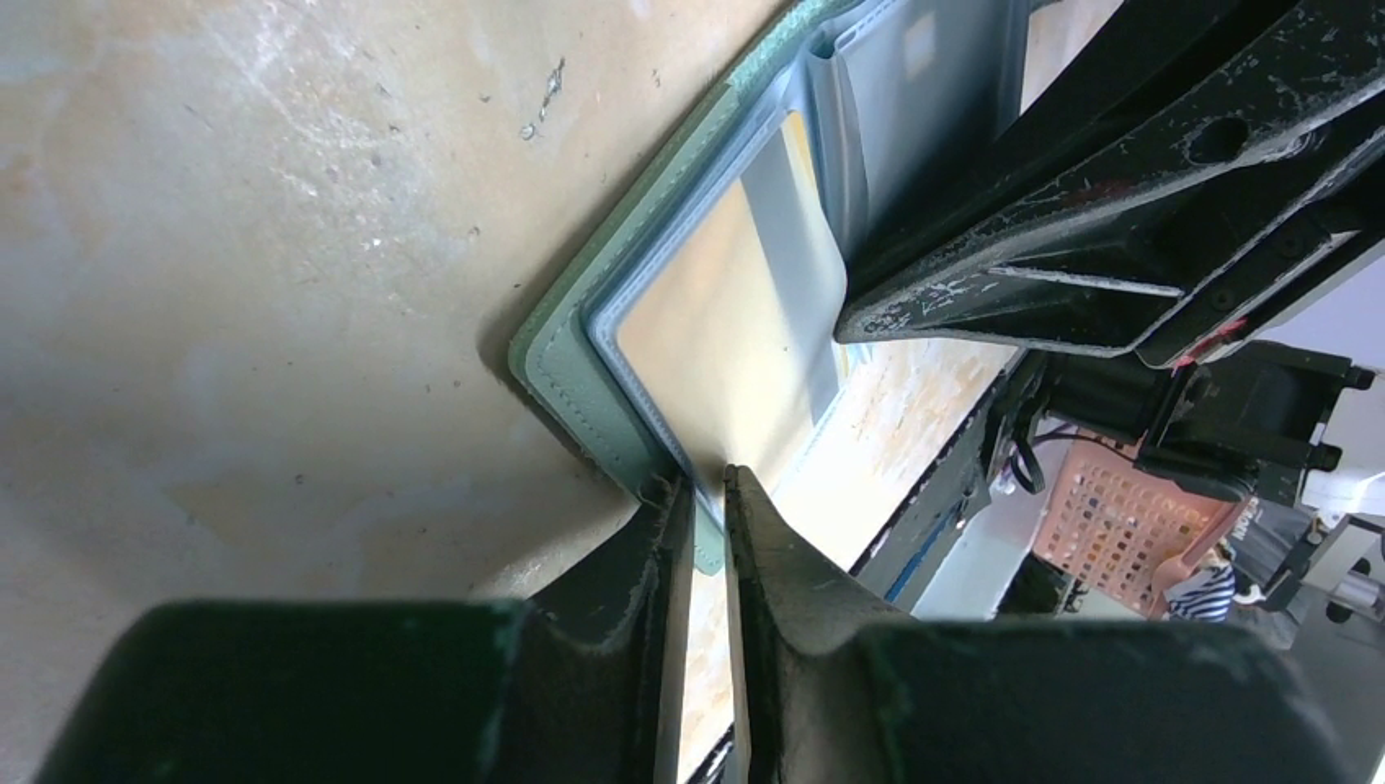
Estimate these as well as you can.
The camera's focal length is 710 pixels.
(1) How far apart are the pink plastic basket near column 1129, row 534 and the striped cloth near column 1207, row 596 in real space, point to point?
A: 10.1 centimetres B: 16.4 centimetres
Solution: A
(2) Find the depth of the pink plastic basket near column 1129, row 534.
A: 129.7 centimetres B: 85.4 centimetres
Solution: B
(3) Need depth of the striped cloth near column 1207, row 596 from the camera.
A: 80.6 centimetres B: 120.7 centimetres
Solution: A
